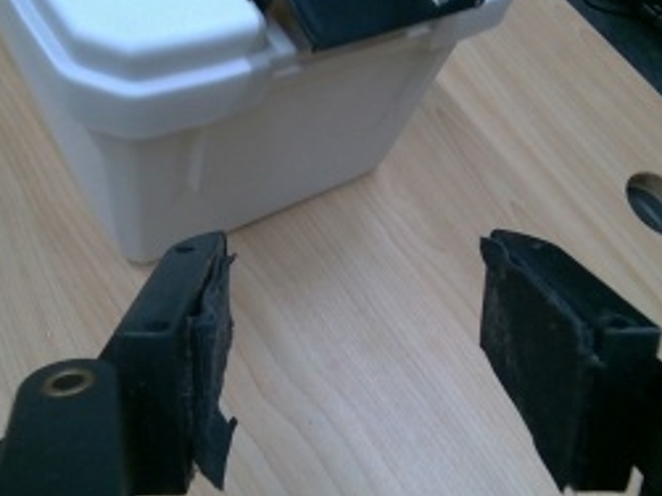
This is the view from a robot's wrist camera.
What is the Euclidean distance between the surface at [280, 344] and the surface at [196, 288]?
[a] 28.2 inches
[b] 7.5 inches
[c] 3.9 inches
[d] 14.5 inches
[b]
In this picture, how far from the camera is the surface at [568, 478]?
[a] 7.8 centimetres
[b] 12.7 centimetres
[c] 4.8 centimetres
[a]
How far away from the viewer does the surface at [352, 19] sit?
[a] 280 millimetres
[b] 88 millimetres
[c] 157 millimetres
[c]
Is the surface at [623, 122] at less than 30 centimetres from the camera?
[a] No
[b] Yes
[a]
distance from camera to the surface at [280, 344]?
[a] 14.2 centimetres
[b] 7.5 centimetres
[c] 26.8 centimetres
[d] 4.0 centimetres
[c]
